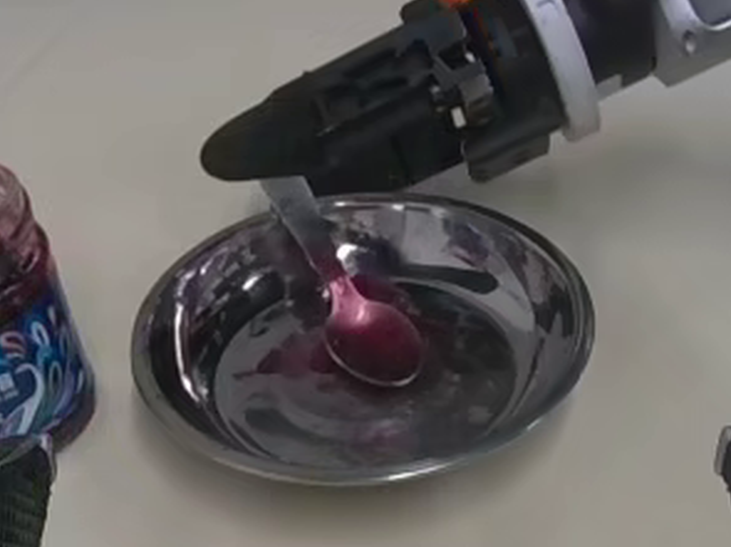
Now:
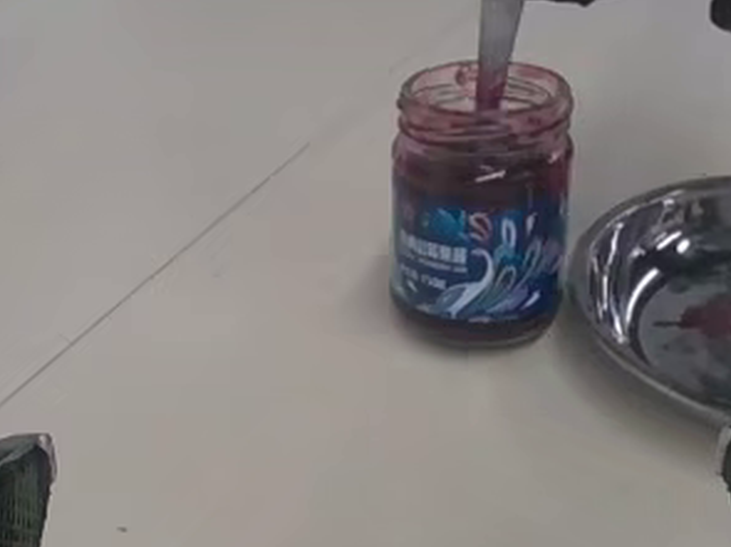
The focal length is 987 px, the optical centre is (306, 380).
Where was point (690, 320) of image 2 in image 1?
[269, 365]
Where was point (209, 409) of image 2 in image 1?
out of view
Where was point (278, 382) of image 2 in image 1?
out of view
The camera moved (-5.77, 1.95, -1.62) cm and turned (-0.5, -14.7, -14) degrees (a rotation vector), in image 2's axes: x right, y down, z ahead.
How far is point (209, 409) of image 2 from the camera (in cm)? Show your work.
Match in image 1: out of view, so can't triangulate
Depth by eye ~ 31.8 cm
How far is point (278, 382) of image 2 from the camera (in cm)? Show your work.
Match in image 1: out of view, so can't triangulate
Depth by eye ~ 32.6 cm
